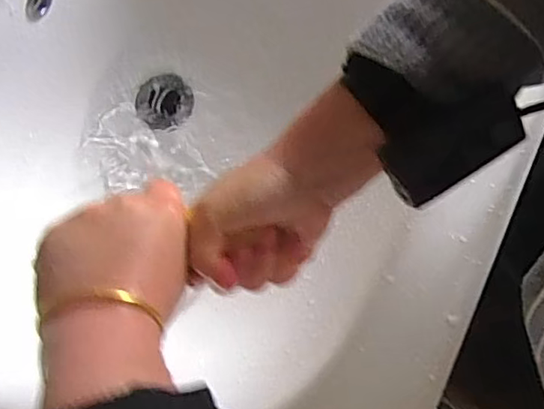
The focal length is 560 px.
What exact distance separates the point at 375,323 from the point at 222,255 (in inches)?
5.14

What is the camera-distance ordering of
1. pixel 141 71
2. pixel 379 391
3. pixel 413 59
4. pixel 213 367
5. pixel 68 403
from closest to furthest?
pixel 68 403 < pixel 413 59 < pixel 379 391 < pixel 213 367 < pixel 141 71

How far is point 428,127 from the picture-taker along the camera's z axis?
0.282m

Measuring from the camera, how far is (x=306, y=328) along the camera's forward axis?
1.434 ft

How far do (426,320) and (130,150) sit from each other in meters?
0.321

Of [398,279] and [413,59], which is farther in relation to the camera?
[398,279]

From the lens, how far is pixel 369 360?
376mm

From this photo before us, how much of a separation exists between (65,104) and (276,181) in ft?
0.989

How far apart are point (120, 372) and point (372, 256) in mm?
248

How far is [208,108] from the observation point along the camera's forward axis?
22.18 inches

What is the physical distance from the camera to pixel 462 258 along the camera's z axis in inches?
15.29

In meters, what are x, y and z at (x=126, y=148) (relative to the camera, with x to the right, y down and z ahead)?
(-0.145, -0.055, 0.546)

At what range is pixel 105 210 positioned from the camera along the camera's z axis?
28.9 cm

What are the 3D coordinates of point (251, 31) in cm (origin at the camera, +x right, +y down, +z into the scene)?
(-2.1, -17.7, 56.0)

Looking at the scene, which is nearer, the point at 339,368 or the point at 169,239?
the point at 169,239

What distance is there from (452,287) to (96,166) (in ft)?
1.139

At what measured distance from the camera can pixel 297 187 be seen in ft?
1.017

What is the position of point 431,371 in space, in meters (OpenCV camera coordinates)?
(0.103, 0.107, 0.374)

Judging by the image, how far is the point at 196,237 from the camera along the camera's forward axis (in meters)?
0.296

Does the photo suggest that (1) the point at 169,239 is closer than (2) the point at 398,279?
Yes

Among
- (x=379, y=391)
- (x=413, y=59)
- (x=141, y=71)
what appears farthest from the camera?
(x=141, y=71)

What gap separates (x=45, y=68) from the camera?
0.484 meters

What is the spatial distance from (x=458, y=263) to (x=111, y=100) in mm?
364
